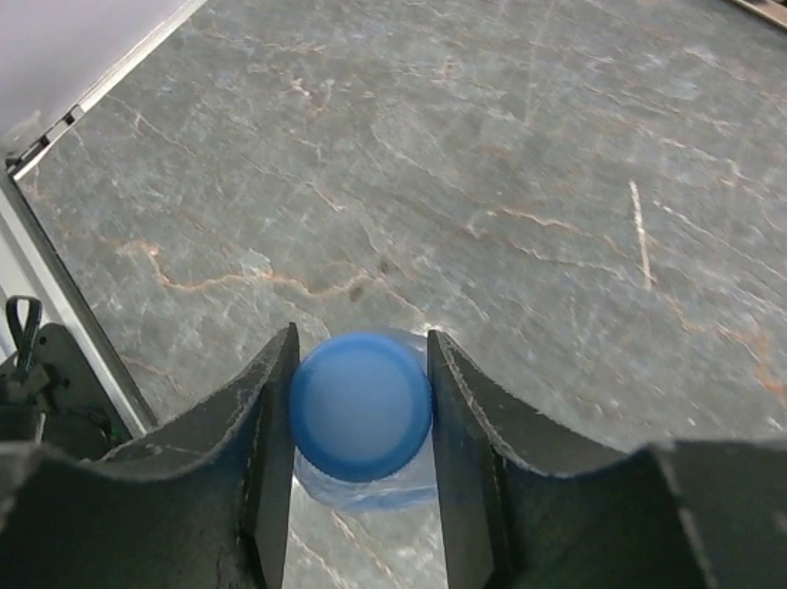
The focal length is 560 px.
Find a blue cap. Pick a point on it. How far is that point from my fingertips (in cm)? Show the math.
Where the fingertips would meet: at (365, 344), depth ~ 14.9 cm
Blue cap: at (361, 401), depth ~ 11.7 cm
Ahead = object depth - fingertip depth = 11.7 - 14.9 = -3.2 cm
Right of the fingertips ~ 0.0 cm
Down from the fingertips ~ 0.8 cm
Straight-line distance = sqrt(ahead**2 + right**2 + down**2) = sqrt((-3.2)**2 + 0.0**2 + 0.8**2) = 3.3 cm
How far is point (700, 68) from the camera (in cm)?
34.8
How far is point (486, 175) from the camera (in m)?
0.364
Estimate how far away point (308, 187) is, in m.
0.394
